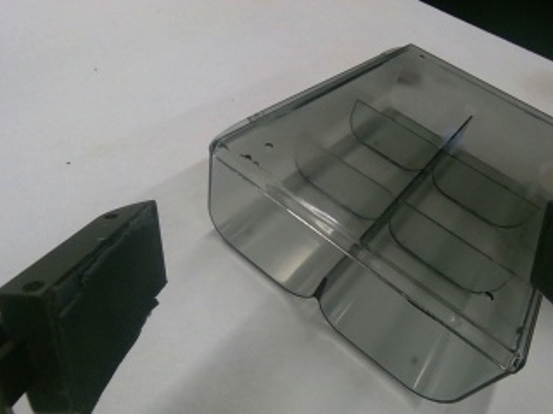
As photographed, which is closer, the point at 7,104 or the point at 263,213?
the point at 263,213

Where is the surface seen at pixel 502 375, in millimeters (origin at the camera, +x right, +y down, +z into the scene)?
(66, 49, 104)

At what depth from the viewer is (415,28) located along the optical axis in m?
0.425

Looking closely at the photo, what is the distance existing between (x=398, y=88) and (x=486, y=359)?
0.206m

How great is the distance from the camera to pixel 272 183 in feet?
0.436

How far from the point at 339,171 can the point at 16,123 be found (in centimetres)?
17.0

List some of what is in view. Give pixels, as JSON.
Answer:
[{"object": "clear box", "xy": [389, 225]}]

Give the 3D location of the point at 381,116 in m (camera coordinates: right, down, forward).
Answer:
(0.075, -0.065, 0.264)

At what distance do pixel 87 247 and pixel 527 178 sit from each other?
256 mm

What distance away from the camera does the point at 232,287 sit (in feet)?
0.512

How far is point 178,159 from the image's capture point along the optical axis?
7.97 inches

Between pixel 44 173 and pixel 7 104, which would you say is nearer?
pixel 44 173

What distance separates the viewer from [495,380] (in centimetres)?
10.7

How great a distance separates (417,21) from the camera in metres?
0.443

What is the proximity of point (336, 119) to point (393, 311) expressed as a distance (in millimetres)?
130

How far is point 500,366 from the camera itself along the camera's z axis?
0.103 metres

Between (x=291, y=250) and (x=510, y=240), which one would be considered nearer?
(x=291, y=250)

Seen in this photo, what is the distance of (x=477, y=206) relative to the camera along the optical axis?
215mm
